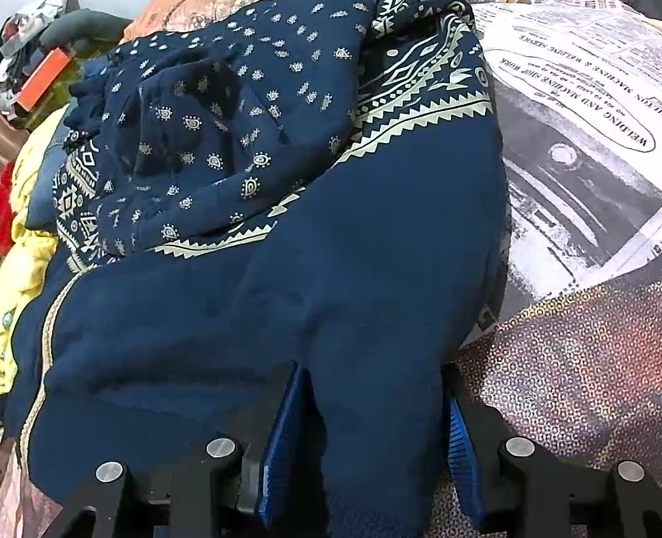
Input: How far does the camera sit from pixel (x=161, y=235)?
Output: Around 18.9 cm.
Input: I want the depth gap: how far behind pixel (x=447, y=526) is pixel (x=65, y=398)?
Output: Pixel (x=65, y=398) sits 4.3 cm further back.
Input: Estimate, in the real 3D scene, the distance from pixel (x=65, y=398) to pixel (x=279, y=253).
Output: Just about 11.6 cm.
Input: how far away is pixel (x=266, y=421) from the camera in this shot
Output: Approximately 8.7 cm.
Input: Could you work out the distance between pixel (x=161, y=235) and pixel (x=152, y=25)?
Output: Roughly 57.1 cm.
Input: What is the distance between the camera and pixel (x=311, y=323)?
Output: Around 11.9 cm.
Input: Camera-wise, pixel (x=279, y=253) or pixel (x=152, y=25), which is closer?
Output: Pretty sure it's pixel (x=279, y=253).
